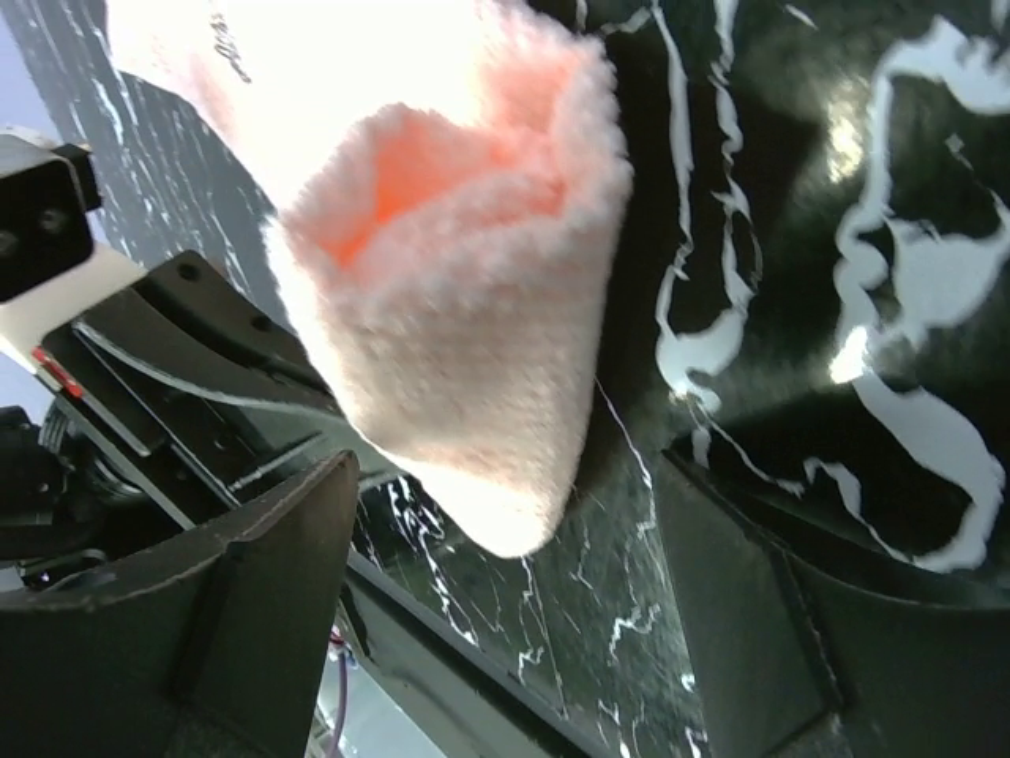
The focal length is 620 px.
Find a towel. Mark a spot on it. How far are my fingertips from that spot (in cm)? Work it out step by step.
Where the fingertips would meet: pixel (503, 466), depth ≈ 14.9 cm
Towel: pixel (433, 142), depth ≈ 12.8 cm
Ahead = object depth - fingertip depth = 12.8 - 14.9 = -2.1 cm
Right of the fingertips ≈ -1.4 cm
Down from the fingertips ≈ -7.0 cm
Total distance = sqrt(ahead^2 + right^2 + down^2) = sqrt((-2.1)^2 + (-1.4)^2 + (-7.0)^2) = 7.4 cm
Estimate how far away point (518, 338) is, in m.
0.130
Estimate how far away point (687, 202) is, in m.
0.118
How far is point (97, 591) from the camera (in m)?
0.068
